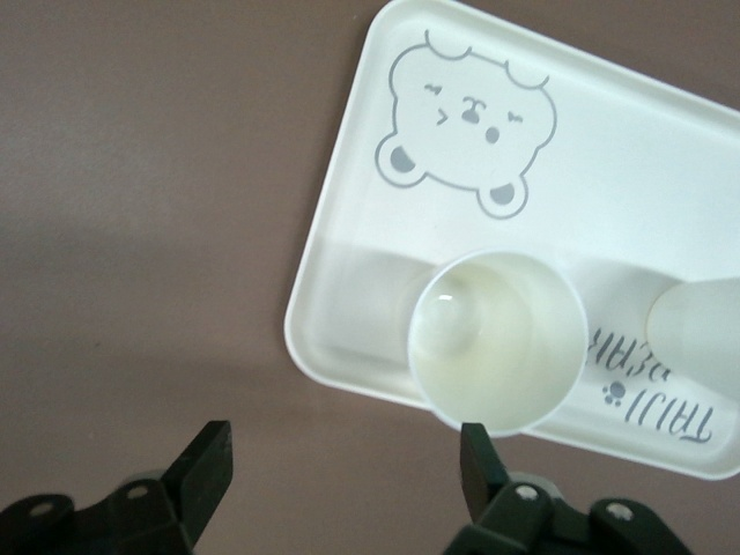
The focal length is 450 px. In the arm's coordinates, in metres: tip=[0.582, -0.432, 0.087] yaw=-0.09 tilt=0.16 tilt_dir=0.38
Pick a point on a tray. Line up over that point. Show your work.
Tray: pixel (489, 135)
Where the gripper would land: (333, 388)
Gap right in the image ≈ 0.092 m
Gap up in the image ≈ 0.144 m
Image right, in the arm's axes = (cos(yaw), sin(yaw)) = (cos(-0.09), sin(-0.09)) = (0.996, -0.090)
Image up, in the arm's axes = (-sin(yaw), cos(yaw)) = (0.090, 0.996)
Move = gap right · image right + gap up · image up = 0.092 · (0.996, -0.090) + 0.144 · (0.090, 0.996) = (0.105, 0.135) m
Goal = tip + move = (0.582, -0.432) + (0.105, 0.135) = (0.687, -0.297) m
Distance to move = √(0.105² + 0.135²) = 0.171 m
Lined up to begin with (within 0.02 m)? 0.171 ≥ 0.02, so no
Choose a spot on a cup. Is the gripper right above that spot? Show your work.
Cup: pixel (497, 343)
Where the gripper would land: (333, 388)
Gap right in the image ≈ 0.088 m
Gap up in the image ≈ 0.026 m
Image right, in the arm's axes = (cos(yaw), sin(yaw)) = (cos(-0.09), sin(-0.09)) = (0.996, -0.090)
Image up, in the arm's axes = (-sin(yaw), cos(yaw)) = (0.090, 0.996)
Move = gap right · image right + gap up · image up = 0.088 · (0.996, -0.090) + 0.026 · (0.090, 0.996) = (0.090, 0.018) m
Goal = tip + move = (0.582, -0.432) + (0.090, 0.018) = (0.672, -0.414) m
Distance to move = √(0.090² + 0.018²) = 0.092 m
Lined up (within 0.02 m)? 0.092 ≥ 0.02, so no
